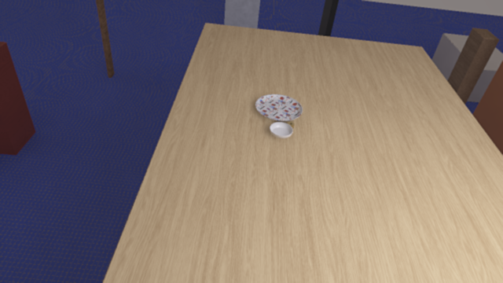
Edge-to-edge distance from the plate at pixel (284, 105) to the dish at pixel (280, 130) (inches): 0.8 inches
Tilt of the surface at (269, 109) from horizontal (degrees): 0°
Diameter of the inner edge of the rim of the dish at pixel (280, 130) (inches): 2.8 inches
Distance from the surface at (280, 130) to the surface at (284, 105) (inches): 6.2 inches
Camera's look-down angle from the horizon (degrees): 38°
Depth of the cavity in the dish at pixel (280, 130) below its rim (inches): 0.6 inches
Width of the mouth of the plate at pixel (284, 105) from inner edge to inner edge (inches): 6.3 inches
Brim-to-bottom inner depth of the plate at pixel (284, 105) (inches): 0.5 inches
